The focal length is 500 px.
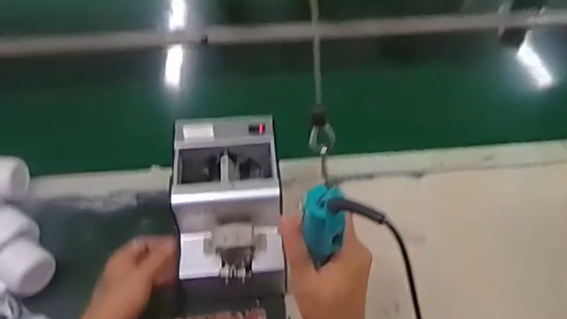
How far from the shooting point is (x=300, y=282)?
0.475m

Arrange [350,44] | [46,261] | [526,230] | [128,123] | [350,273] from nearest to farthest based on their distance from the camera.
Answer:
[350,273], [46,261], [526,230], [128,123], [350,44]

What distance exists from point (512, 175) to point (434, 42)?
0.823m

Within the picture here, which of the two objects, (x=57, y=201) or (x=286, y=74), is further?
(x=286, y=74)

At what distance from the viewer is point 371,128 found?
1.593 meters

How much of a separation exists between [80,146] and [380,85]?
34.28 inches

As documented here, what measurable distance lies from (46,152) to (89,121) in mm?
126

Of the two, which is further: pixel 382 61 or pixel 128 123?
pixel 382 61

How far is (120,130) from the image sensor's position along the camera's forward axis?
52.89 inches

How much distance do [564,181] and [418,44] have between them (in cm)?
83.2

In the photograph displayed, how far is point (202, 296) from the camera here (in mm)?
646

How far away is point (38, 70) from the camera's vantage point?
120.2cm

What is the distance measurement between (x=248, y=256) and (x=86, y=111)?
0.865 meters

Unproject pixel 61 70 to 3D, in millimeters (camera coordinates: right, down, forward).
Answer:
(-532, -215, 1227)

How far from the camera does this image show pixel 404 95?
5.057 feet

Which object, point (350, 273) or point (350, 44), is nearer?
point (350, 273)

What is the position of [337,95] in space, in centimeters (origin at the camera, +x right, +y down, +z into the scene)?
(16.9, -20.2, 157.7)

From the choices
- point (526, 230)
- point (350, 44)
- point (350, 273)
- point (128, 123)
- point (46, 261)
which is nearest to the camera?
point (350, 273)

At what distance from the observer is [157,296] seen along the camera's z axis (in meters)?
0.634

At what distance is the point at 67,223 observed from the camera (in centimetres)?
69.2

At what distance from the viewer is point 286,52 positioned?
4.863ft

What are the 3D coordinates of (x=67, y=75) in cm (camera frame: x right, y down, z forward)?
(-52.3, -20.4, 123.7)

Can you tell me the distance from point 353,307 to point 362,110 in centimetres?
114.3
